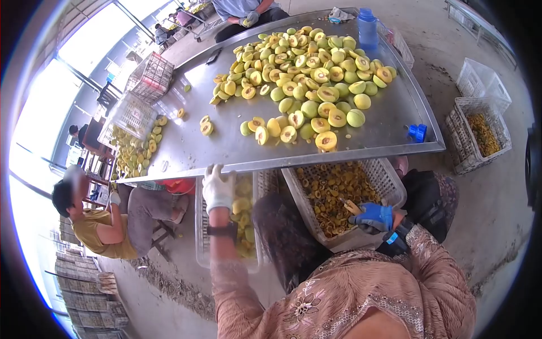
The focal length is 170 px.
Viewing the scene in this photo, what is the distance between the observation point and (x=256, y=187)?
712 millimetres

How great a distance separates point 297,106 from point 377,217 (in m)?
0.429

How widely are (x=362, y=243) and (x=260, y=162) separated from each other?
614 mm

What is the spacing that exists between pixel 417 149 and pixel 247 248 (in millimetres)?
868

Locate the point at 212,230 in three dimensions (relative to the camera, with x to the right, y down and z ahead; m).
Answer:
(-0.144, 0.145, 0.362)

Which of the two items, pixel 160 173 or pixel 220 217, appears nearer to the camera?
pixel 220 217

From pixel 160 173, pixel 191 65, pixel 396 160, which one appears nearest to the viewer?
pixel 396 160

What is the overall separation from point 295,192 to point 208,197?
302 mm

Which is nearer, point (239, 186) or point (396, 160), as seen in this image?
point (396, 160)

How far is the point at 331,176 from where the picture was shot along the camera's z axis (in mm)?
841

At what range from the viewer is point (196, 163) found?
0.692 metres

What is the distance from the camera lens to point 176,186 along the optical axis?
3.188ft

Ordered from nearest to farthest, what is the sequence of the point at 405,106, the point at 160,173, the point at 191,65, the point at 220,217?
the point at 220,217 < the point at 405,106 < the point at 160,173 < the point at 191,65

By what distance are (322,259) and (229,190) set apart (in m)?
0.308

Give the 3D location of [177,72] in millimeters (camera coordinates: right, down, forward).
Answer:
(-869, -836, 1192)

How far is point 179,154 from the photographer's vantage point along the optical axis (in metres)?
0.765

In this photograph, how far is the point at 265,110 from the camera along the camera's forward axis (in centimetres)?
66.2

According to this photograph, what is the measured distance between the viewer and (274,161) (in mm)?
501

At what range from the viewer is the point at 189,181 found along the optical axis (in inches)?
39.82

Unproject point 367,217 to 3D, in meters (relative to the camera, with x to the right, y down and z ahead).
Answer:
(0.234, 0.127, 0.381)

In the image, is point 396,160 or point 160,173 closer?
point 396,160

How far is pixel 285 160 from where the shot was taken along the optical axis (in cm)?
49.0

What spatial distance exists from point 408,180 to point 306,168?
0.524 meters
